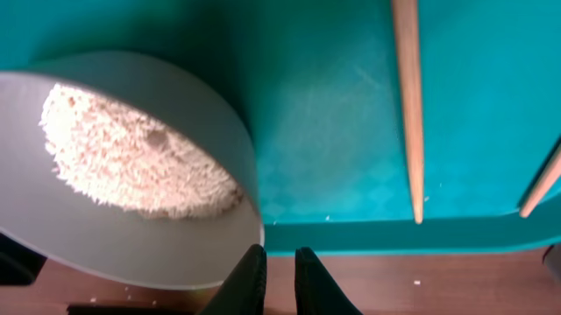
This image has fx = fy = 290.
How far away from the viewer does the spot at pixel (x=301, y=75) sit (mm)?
113 millimeters

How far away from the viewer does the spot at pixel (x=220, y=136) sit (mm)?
98 millimeters

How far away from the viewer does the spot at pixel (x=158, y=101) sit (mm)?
87 millimeters

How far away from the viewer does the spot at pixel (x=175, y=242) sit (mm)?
159 millimeters

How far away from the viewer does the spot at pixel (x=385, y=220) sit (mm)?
168 millimeters

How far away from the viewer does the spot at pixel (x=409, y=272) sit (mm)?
213 millimeters

